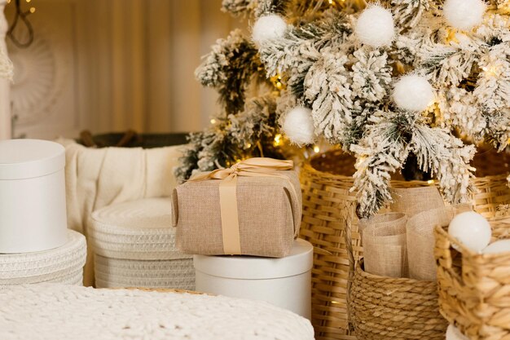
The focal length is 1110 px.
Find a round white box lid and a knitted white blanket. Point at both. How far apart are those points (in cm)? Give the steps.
Round white box lid: at (258, 264), depth ≈ 208.0 cm
Knitted white blanket: at (113, 181), depth ≈ 261.4 cm
Difference in the image plane ≈ 37.2 cm
Depth difference = 261.4 - 208.0 = 53.4 cm
Straight-line distance = √(difference in the image plane² + depth difference²) = √(37.2² + 53.4²) = 65.1 cm
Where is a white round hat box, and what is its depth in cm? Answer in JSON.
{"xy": [261, 277], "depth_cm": 208.3}
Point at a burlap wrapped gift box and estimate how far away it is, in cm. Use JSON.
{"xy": [252, 209], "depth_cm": 205.6}
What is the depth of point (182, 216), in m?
2.079
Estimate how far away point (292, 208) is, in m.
2.076
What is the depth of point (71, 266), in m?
2.223
